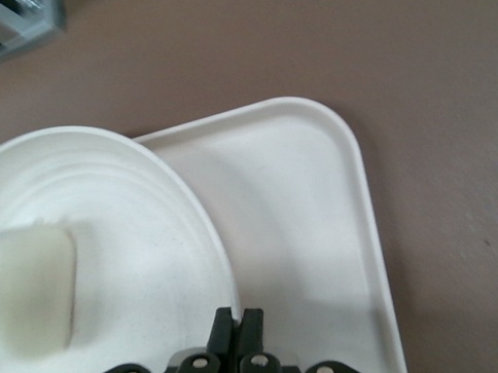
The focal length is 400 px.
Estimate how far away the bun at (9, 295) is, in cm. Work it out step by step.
Real span ≈ 5.8 cm
Opposite edges: (6, 360), (13, 228)
Span in the image = √((13 − 6)² + (360 − 228)²) = 132 px
Distance = focal length × real span / span in the image = 400 × 5.8 / 132 = 17.6 cm
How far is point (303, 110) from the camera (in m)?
0.179
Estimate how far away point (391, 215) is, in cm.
16.7
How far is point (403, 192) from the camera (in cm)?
16.7
